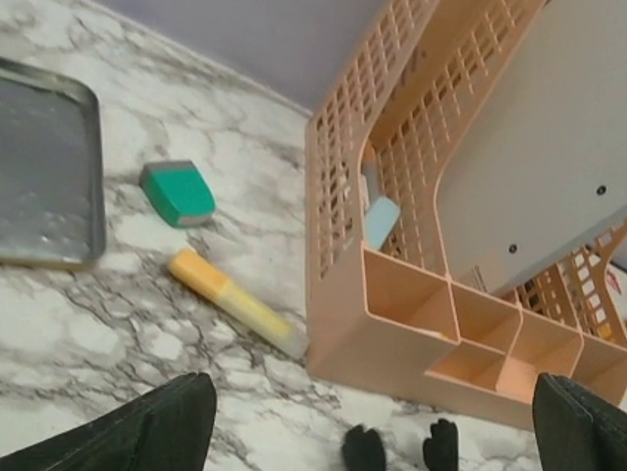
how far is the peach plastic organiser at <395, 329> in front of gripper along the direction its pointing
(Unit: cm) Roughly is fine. 17
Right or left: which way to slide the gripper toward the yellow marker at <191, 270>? left
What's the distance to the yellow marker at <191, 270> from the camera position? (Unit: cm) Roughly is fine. 42
